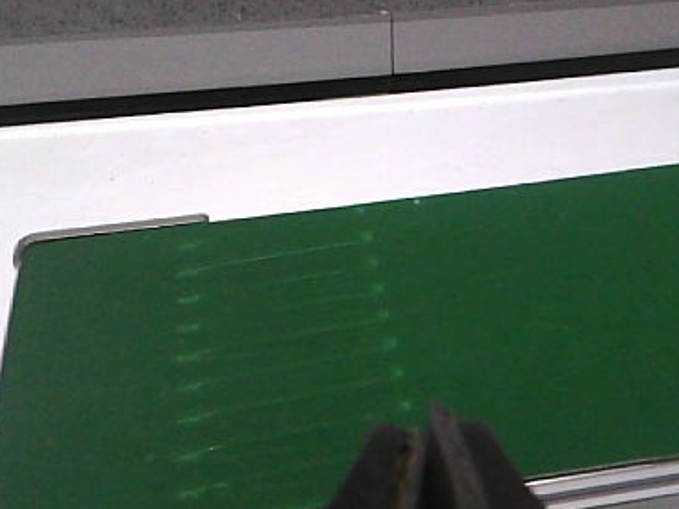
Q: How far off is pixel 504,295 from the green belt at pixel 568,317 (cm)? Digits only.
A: 2.7
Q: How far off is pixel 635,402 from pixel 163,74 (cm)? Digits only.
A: 37.2
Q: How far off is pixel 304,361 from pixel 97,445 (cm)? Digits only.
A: 7.6
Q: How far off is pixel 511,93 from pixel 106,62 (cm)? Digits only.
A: 24.8
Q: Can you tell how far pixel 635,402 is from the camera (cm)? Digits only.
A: 31.2
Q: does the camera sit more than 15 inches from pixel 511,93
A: yes
